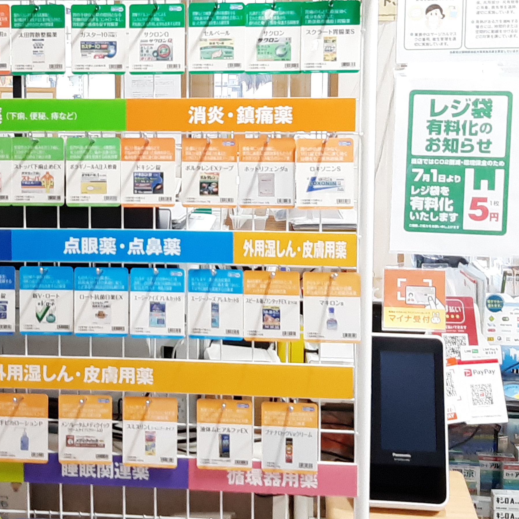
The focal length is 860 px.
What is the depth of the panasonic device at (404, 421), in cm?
144.2
